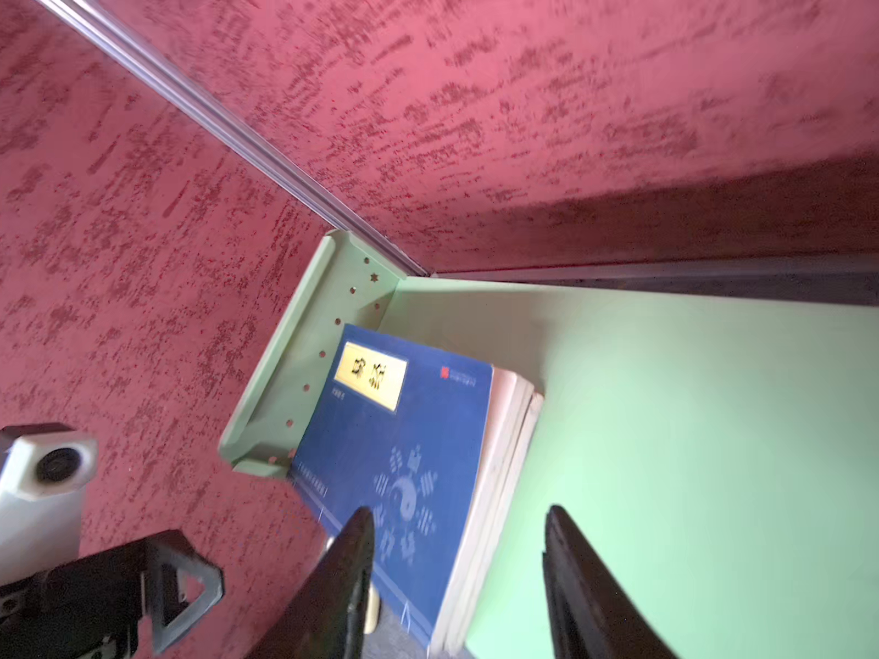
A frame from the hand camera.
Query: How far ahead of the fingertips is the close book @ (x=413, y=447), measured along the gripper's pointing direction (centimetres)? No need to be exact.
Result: Something like 11 cm.
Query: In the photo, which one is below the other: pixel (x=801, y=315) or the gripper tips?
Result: The gripper tips appear below pixel (x=801, y=315) in the photo.
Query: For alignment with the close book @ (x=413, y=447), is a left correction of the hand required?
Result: Yes
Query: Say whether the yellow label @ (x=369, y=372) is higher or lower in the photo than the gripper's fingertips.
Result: The yellow label @ (x=369, y=372) is higher in the photo.
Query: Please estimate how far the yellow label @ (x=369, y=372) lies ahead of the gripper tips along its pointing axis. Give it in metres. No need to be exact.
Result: 0.17 m from the fingertips.
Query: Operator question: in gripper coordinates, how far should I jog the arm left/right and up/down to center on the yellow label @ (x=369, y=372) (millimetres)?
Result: It's 66 mm to the left and 69 mm down.
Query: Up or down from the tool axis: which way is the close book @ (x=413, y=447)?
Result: For pointing at the close book @ (x=413, y=447), the required vertical shift in the tool frame is down.
